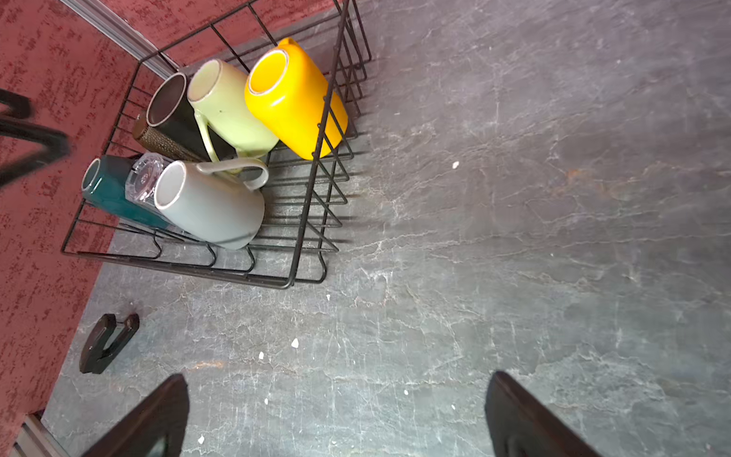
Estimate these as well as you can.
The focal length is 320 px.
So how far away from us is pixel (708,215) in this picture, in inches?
9.4
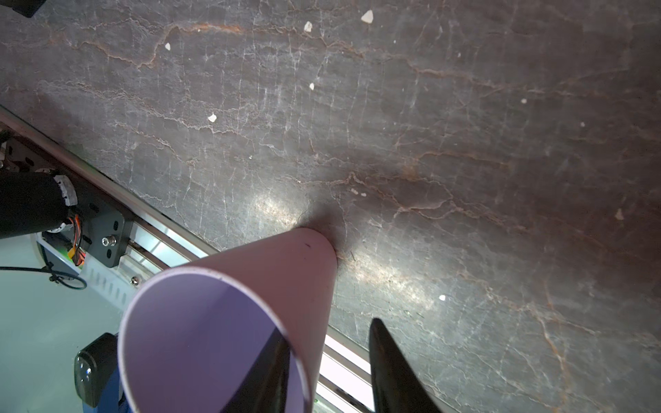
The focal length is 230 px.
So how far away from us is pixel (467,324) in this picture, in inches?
7.4
